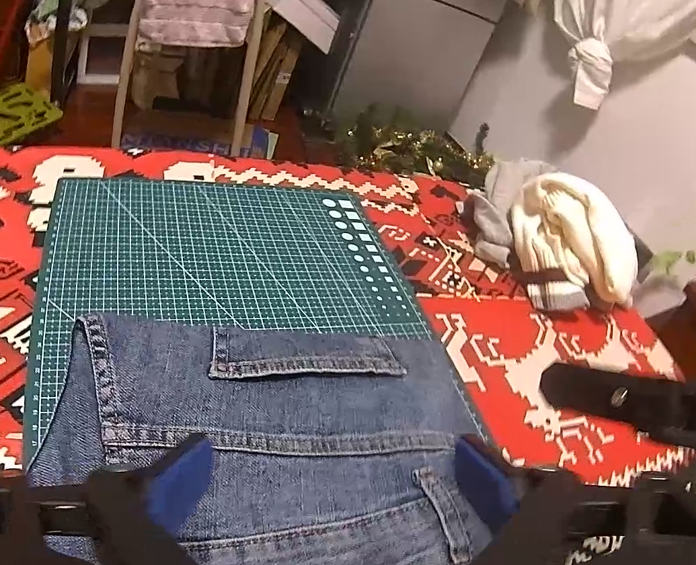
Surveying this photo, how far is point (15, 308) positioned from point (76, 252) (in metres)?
0.071

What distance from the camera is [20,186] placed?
37.9 cm

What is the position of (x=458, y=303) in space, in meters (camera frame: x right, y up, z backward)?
(0.101, -0.019, -0.450)

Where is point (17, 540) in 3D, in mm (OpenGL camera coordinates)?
(-52, -39, -58)

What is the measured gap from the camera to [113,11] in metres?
1.497

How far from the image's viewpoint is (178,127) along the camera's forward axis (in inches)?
60.09

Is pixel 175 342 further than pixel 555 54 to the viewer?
No

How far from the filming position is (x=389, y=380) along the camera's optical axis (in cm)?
30.7

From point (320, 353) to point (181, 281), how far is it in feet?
0.415

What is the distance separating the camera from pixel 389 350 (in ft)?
1.078

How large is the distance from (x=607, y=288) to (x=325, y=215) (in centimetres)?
30.2

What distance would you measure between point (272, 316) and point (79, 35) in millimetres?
1625

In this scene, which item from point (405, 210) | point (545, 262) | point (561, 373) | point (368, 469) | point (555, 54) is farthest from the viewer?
point (555, 54)

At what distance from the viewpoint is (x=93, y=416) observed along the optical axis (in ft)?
0.774

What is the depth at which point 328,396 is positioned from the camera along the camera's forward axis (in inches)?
11.20

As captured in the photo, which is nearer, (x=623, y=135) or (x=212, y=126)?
(x=623, y=135)

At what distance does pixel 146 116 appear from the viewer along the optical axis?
1.525m
